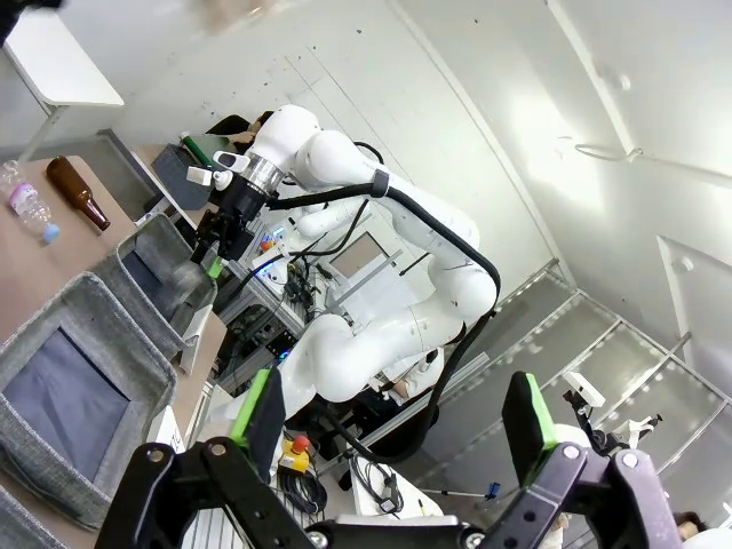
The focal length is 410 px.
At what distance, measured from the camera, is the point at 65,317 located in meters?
0.49

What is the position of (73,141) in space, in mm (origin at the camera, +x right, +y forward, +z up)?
(-2073, 2306, 988)

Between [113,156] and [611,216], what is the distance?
151.02 inches

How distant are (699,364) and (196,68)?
4.48m

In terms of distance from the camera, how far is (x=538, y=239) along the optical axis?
3.81 metres

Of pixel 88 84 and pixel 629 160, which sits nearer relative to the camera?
pixel 88 84

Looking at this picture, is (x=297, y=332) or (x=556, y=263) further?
(x=556, y=263)

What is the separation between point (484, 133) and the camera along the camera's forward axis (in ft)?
10.40

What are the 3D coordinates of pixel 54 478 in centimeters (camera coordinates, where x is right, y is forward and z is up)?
(-31.5, 29.8, -20.0)

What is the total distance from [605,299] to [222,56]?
12.770 feet

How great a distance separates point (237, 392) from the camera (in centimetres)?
211.4

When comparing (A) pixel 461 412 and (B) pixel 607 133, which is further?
(A) pixel 461 412

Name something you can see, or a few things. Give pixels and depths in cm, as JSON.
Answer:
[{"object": "yellow box", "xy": [295, 447], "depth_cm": 100.9}]

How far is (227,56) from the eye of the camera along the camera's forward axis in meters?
2.51

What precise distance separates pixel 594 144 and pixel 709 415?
215.7 cm

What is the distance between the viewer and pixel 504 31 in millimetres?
2225

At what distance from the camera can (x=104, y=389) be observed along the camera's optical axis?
20.39 inches

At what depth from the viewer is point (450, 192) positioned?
3344 millimetres
